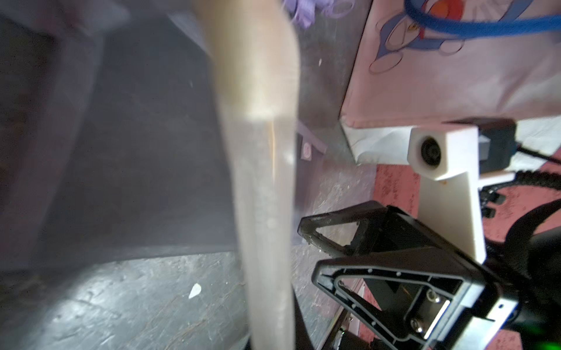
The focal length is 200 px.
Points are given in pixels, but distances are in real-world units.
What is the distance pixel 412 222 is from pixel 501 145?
0.072 metres

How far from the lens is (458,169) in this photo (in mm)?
124

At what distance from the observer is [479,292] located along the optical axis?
109mm

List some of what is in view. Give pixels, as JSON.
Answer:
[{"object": "cream mesh pencil pouch", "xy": [263, 181]}]

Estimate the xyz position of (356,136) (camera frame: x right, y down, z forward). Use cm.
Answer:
(13.3, -6.0, 33.5)

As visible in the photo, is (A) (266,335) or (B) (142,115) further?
(B) (142,115)

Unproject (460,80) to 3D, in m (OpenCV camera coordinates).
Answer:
(0.219, -0.104, 0.236)

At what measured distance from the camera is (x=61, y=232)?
0.252 ft

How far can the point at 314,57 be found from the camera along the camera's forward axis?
21.7 cm

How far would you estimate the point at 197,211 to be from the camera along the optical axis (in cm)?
12.4

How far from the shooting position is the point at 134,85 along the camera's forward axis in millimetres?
89

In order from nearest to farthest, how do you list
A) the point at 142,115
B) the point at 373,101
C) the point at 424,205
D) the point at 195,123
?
the point at 142,115 → the point at 195,123 → the point at 424,205 → the point at 373,101

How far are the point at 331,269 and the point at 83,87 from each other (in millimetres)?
144

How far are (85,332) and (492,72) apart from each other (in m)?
0.393

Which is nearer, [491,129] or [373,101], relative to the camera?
[491,129]

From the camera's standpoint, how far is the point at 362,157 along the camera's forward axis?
399mm

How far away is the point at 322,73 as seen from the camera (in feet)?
0.781

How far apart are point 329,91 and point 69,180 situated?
0.857 feet
